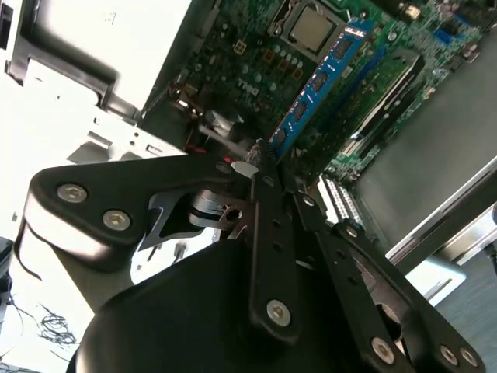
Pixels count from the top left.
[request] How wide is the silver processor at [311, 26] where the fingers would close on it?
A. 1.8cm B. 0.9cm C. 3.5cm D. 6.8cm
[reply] C
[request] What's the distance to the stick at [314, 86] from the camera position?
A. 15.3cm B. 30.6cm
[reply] A
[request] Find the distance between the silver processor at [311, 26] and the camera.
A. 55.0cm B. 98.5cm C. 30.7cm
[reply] C
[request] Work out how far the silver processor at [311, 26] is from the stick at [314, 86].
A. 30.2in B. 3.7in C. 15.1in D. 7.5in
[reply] D
